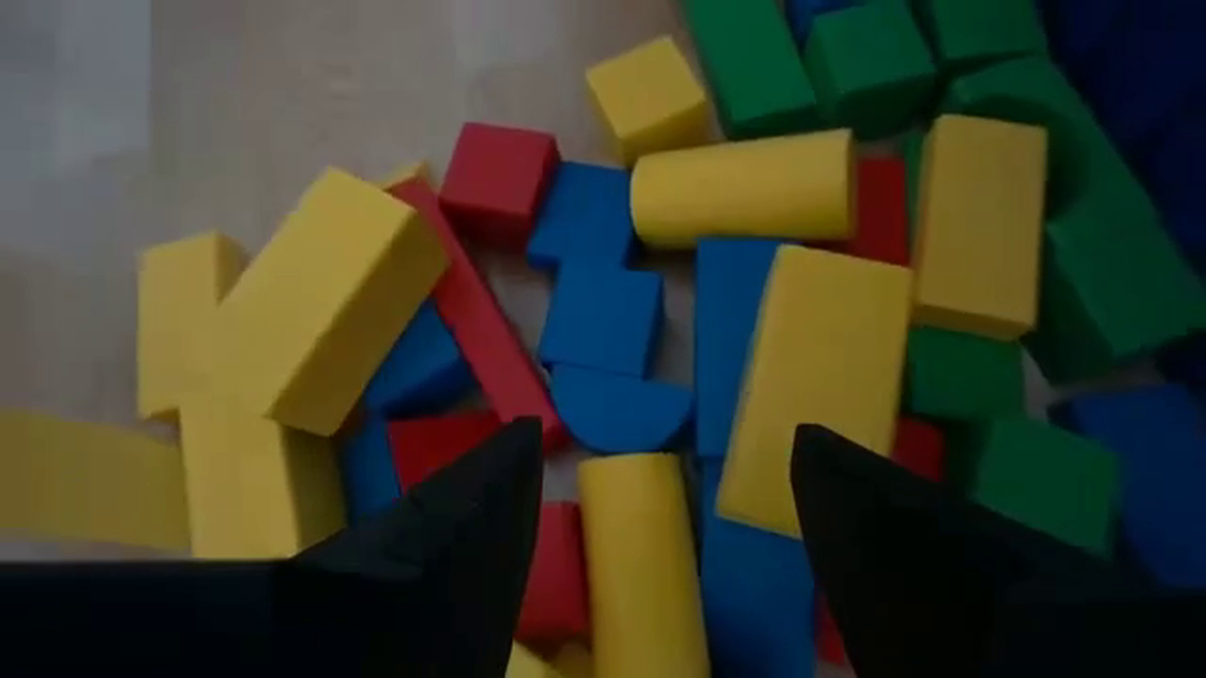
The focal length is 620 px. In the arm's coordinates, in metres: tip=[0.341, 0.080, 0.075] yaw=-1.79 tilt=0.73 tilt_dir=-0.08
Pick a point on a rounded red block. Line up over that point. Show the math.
Rounded red block: at (554, 613)
Going straight down, the gripper lands at: (671, 480)
Error right in the image ≈ -0.029 m
Error up in the image ≈ -0.030 m
Image right, in the arm's axes = (cos(yaw), sin(yaw)) = (cos(-1.79), sin(-1.79)) = (-0.217, -0.976)
Image up, in the arm's axes = (-sin(yaw), cos(yaw)) = (0.976, -0.217)
Move = error right × image right + error up × image up = -0.029 × (-0.217, -0.976) + (-0.030) × (0.976, -0.217) = (-0.023, 0.035) m
New position = tip + move = (0.341, 0.080) + (-0.023, 0.035) = (0.318, 0.115) m
Length of the move = √((-0.023)² + 0.035²) = 0.042 m
Lined up before moving (within 0.02 m)? 0.042 ≥ 0.02, so no
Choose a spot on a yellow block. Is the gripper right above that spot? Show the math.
Yellow block: at (986, 153)
Going straight down, the gripper lands at: (671, 480)
Error right in the image ≈ 0.090 m
Error up in the image ≈ 0.087 m
Image right, in the arm's axes = (cos(yaw), sin(yaw)) = (cos(-1.79), sin(-1.79)) = (-0.217, -0.976)
Image up, in the arm's axes = (-sin(yaw), cos(yaw)) = (0.976, -0.217)
Move = error right × image right + error up × image up = 0.090 × (-0.217, -0.976) + 0.087 × (0.976, -0.217) = (0.065, -0.107) m
New position = tip + move = (0.341, 0.080) + (0.065, -0.107) = (0.406, -0.027) m
Length of the move = √(0.065² + (-0.107)²) = 0.125 m
Lined up (within 0.02 m)? 0.125 ≥ 0.02, so no
